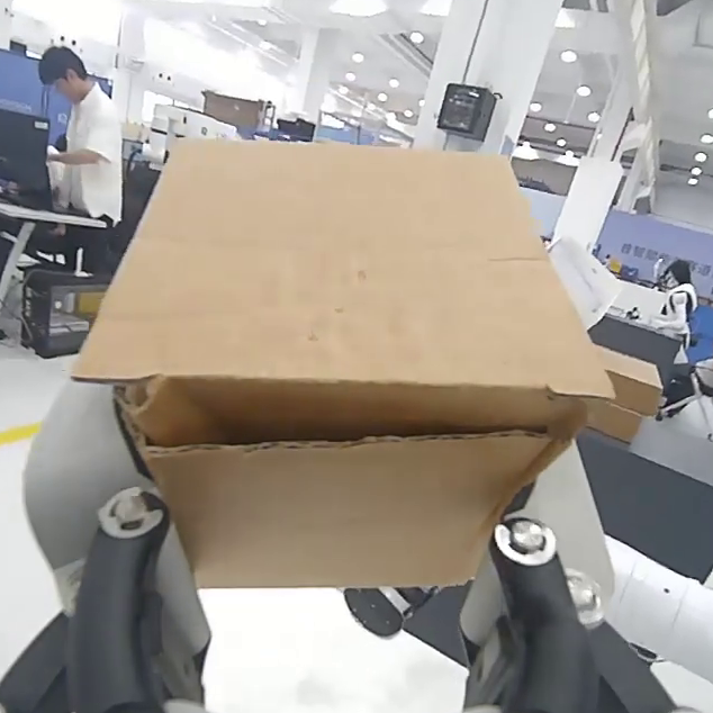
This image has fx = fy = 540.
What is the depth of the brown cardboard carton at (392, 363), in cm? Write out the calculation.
Real span ≈ 8.4 cm
Edge pixels: (77, 363), (599, 363)
Span in the image = 599 - 77 = 522 px
Distance = focal length · real span / span in the image = 540 · 8.4 / 522 = 8.7 cm
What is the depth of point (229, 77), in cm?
708.2
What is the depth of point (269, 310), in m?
0.090
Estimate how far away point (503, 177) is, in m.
0.121
